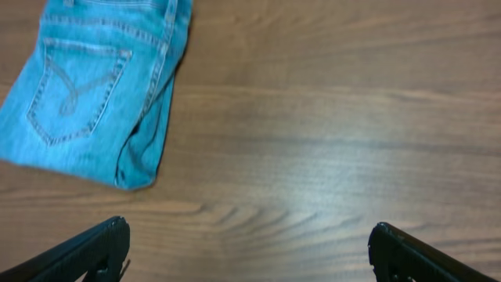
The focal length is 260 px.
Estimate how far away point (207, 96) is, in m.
0.35
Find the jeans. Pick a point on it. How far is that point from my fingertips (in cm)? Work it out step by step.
Where the fingertips would meet: at (248, 231), depth ≈ 9.5 cm
Jeans: at (84, 112), depth ≈ 32.0 cm
Ahead = object depth - fingertip depth = 32.0 - 9.5 = 22.5 cm
Right of the fingertips ≈ -21.1 cm
Down from the fingertips ≈ -7.1 cm
Distance = sqrt(ahead^2 + right^2 + down^2) = sqrt(22.5^2 + (-21.1)^2 + (-7.1)^2) = 31.7 cm
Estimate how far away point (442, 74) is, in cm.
32.7
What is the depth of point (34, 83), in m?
0.35
